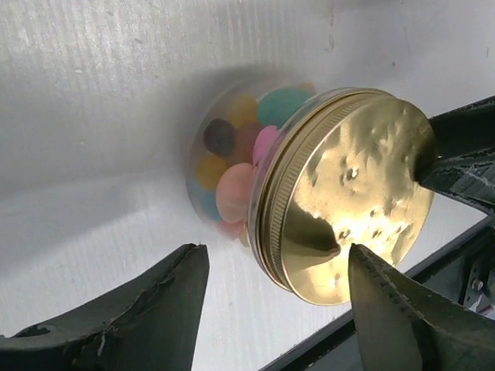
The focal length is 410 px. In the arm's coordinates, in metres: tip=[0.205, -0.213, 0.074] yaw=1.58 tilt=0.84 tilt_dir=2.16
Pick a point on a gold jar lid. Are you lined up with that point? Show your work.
Gold jar lid: at (343, 198)
Spot straight below the gripper: (281, 253)
Offset right in the picture ≈ 0.014 m
Offset up in the picture ≈ 0.023 m
Picture right, in the arm's axes = (cos(yaw), sin(yaw)) = (cos(1.58), sin(1.58)) = (-0.009, 1.000)
Picture up, in the arm's axes = (-sin(yaw), cos(yaw)) = (-1.000, -0.009)
Move = offset right × picture right + offset up × picture up = 0.014 × (-0.009, 1.000) + 0.023 × (-1.000, -0.009) = (-0.023, 0.014) m
Goal = tip + move = (0.205, -0.213) + (-0.023, 0.014) = (0.182, -0.199) m
Length of the move = √((-0.023)² + 0.014²) = 0.027 m
Lined up (within 0.02 m)? 0.027 ≥ 0.02, so no
